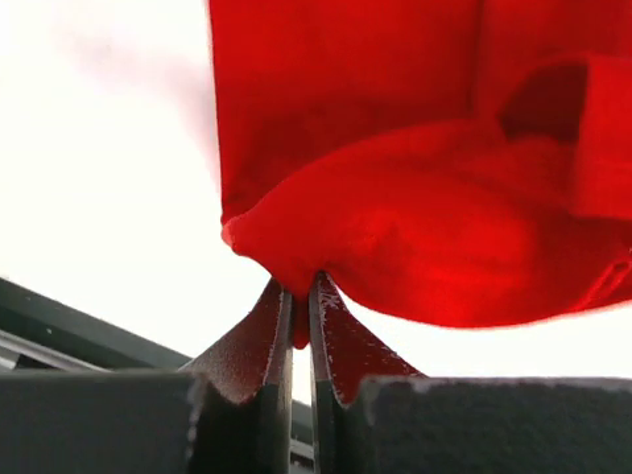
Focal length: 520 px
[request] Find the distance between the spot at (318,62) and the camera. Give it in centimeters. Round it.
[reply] 22cm
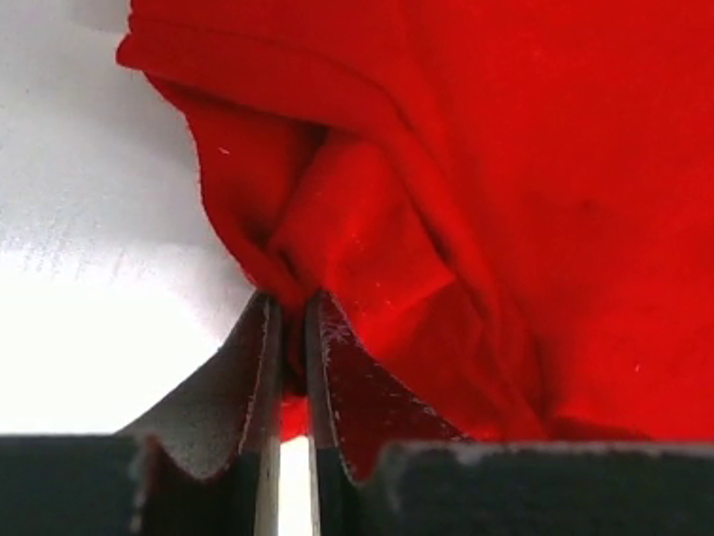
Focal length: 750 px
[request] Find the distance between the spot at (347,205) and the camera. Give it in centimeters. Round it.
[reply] 14cm
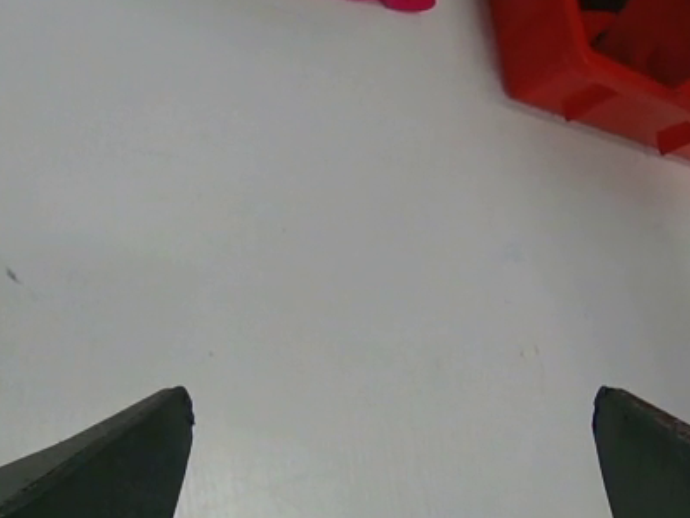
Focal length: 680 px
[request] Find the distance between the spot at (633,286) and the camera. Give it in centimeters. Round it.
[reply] 54cm
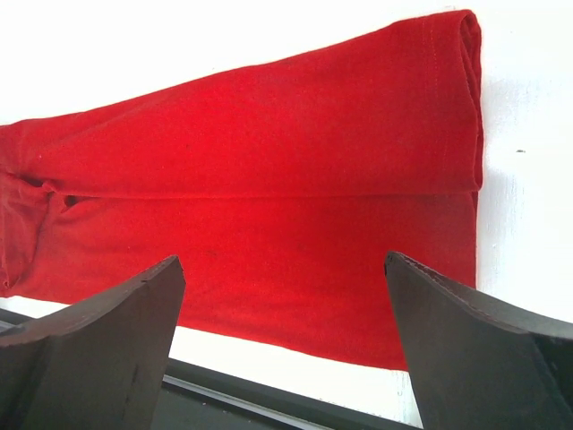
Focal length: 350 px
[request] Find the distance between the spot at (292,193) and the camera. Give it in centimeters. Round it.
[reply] 25cm
